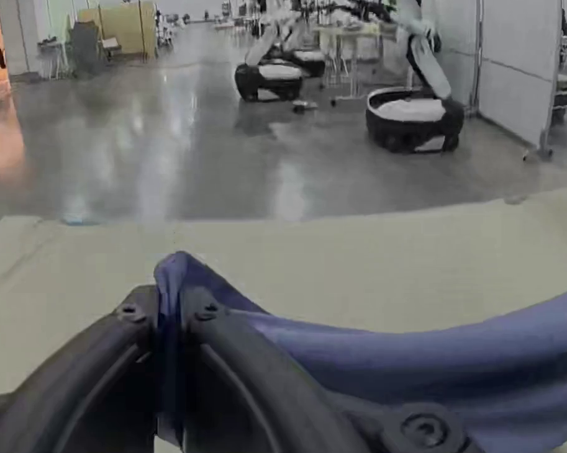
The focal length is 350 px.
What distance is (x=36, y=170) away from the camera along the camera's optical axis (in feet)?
6.878

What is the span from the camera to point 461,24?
293.3 cm

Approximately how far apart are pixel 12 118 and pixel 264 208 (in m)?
3.409

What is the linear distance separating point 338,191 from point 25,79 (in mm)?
6320

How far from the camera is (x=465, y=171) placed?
2228 millimetres

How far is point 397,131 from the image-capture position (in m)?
2.334

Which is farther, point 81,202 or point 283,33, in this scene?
point 283,33

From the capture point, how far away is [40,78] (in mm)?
4958

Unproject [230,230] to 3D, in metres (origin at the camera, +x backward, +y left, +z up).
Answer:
(-0.861, 0.127, -0.010)

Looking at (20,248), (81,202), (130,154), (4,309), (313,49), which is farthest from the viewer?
(313,49)

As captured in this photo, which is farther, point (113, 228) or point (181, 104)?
point (181, 104)

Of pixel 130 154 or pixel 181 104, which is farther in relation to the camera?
pixel 181 104

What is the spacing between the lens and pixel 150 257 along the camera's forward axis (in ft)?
2.451

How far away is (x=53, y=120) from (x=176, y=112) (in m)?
1.394

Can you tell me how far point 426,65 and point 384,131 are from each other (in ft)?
1.826

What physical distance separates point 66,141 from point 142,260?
2.582m

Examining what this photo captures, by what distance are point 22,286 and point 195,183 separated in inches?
60.73

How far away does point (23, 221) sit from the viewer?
0.783 meters

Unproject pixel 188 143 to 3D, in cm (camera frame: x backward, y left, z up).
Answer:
(-262.4, 73.2, 64.2)

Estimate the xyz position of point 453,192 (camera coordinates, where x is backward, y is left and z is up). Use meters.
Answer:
(-2.020, -1.024, 0.145)

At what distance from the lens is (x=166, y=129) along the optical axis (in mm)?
2918

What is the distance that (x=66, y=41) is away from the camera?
5.013m

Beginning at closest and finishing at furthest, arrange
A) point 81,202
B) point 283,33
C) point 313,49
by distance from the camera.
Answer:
point 81,202
point 283,33
point 313,49
